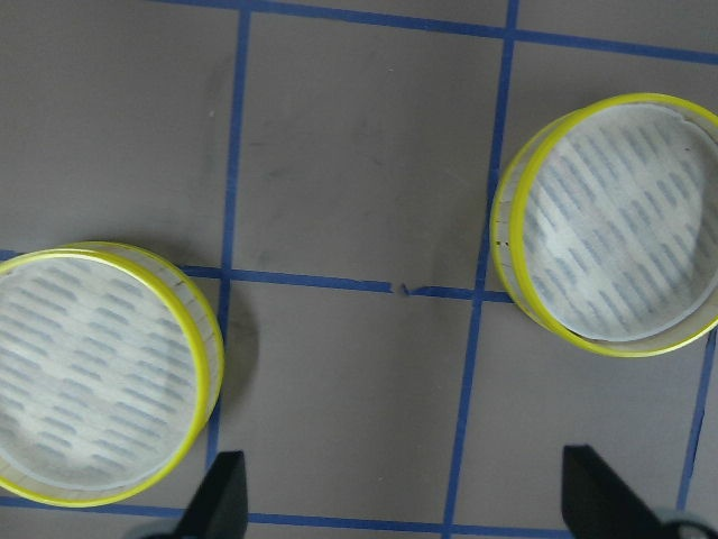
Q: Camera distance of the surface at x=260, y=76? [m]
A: 0.461 m
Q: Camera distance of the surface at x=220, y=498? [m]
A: 0.120 m
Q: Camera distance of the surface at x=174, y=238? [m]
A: 0.473 m
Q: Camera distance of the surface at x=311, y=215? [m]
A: 0.477 m
